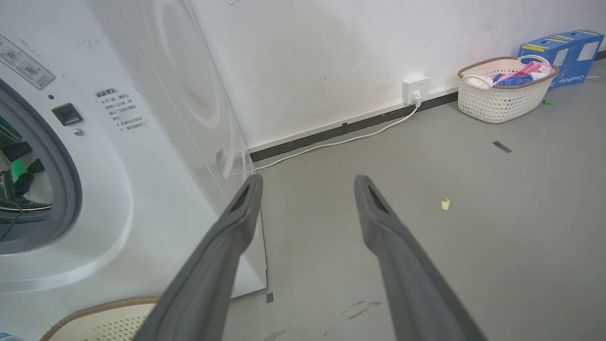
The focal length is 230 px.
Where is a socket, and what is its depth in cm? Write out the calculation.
Pixel: (415, 83)
Edges: (402, 89), (428, 89)
Apparent size = 428 - 402 = 26 px
Physical size ≈ 10.4 cm
Distance = focal length * physical size / apparent size = 230 * 10.4 / 26 = 92.0 cm
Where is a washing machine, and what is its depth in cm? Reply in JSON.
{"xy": [116, 112], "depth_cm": 24.0}
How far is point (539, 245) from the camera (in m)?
0.477
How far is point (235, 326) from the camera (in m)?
0.488
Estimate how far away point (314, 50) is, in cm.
75.5
